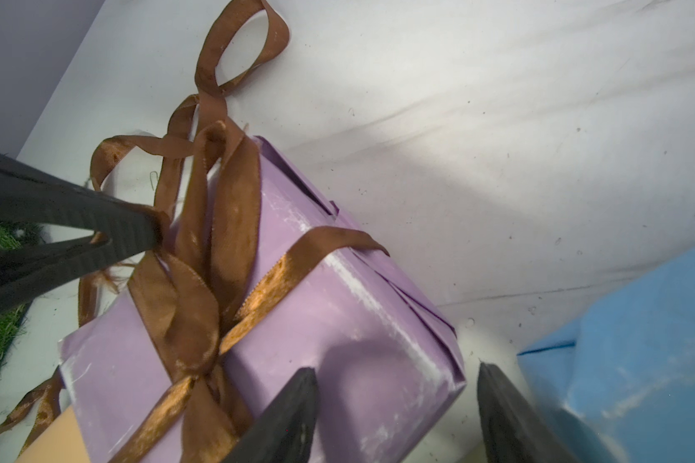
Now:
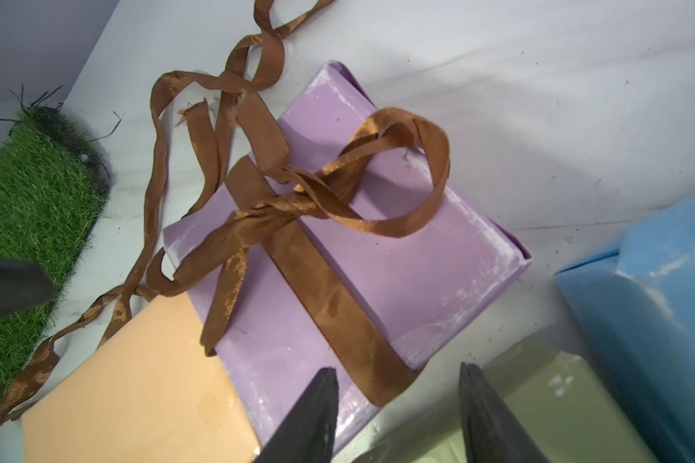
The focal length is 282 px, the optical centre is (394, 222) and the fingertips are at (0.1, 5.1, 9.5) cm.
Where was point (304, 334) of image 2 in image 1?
out of view
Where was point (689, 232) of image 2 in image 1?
[648, 346]
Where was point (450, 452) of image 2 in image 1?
out of view
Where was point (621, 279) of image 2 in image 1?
[570, 416]
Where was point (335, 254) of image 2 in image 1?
[245, 370]
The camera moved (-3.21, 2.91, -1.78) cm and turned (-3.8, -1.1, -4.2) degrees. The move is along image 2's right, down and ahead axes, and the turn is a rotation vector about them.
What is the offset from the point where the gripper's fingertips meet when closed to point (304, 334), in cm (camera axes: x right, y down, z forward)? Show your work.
Same point in image 1: out of view, so can't triangulate
Depth by eye ≈ 12.2 cm
Right of the camera ≈ -3.9 cm
Down from the camera ≈ 4.5 cm
From the fingertips = (right, down, depth) - fingertips = (-3.9, 4.5, 12.2) - (0.1, 5.1, 9.5) = (-4.0, -0.6, 2.7) cm
Is that point where the fingertips would close? no
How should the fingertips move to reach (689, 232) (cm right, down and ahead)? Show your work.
Same point in image 1: (648, 346)
Lens distortion: small
Without the rotation = (648, 346) rotated by (3.8, 1.1, 4.2) degrees = (641, 344)
Shift in y = 344 - 232 = 112 px
Pixels from centre = 344 - 222 = 122 px
Depth = (focal length · move down - pixels from centre · move ahead) / shift = (282 · 2.91 - 122 · (-1.78)) / 112 = (820.62 - (-217.16)) / 112 = 1037.78 / 112 = 9.3 cm
Right of the camera = (x - centre x) · depth / focal length = (689 - 394) · 9.3 / 282 = 9.7 cm
Down from the camera = (y - centre y) · depth / focal length = (232 - 222) · 9.3 / 282 = 0.3 cm
From the fingertips = (right, down, depth) - fingertips = (9.7, 0.3, 9.3) - (0.1, 5.1, 9.5) = (9.6, -4.8, -0.2) cm
Is that point where the fingertips would close? no
